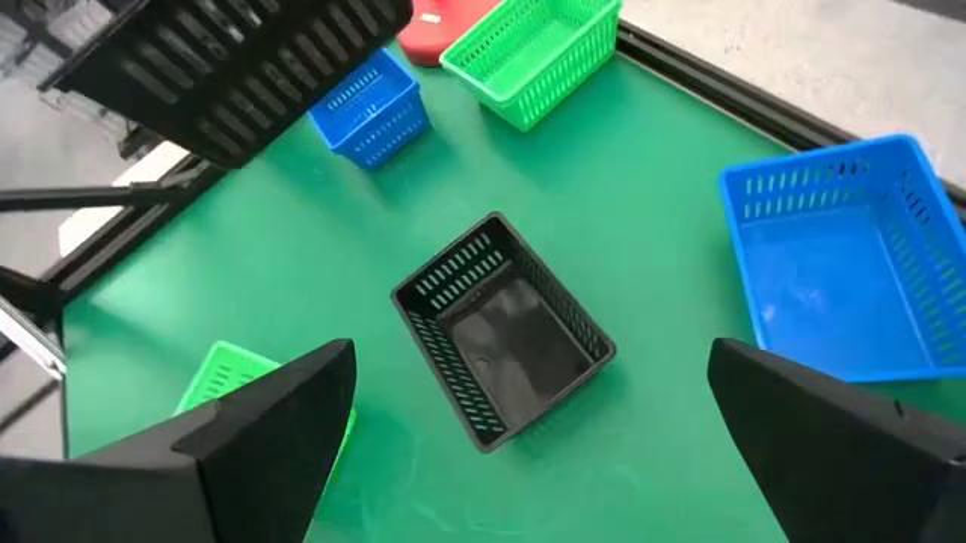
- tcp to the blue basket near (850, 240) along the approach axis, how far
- Looks like 23.0 cm.
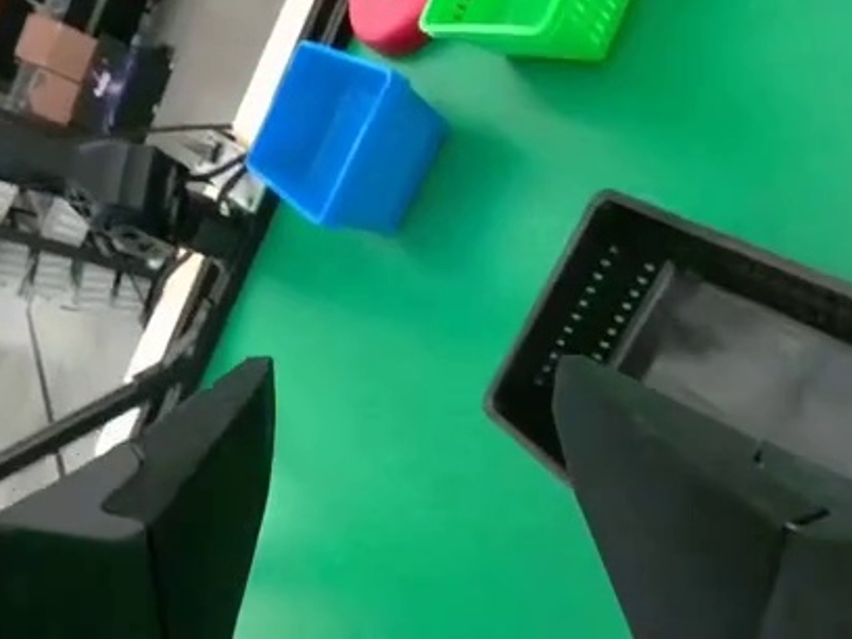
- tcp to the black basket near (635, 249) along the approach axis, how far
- Looks like 19.1 cm.
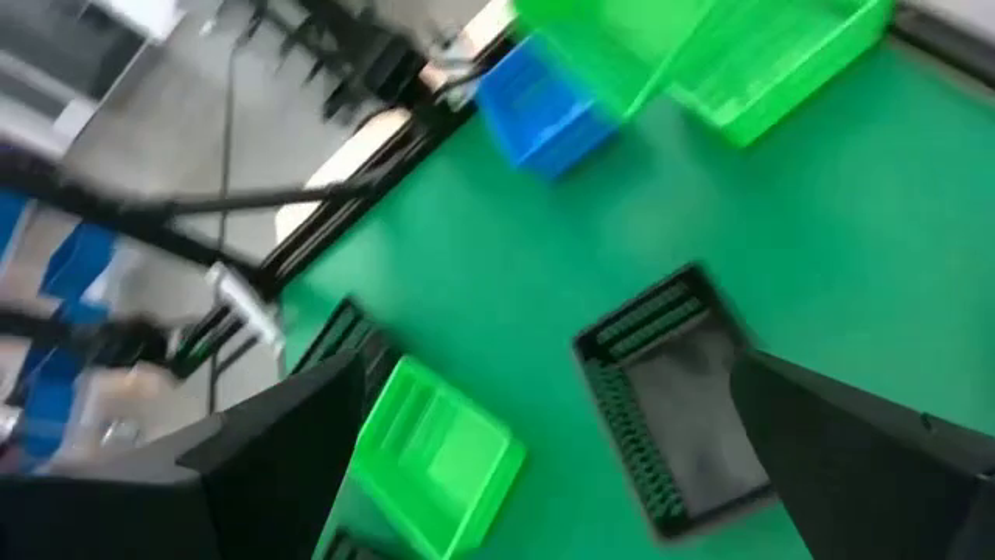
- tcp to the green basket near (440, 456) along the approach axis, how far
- Looks like 29.2 cm.
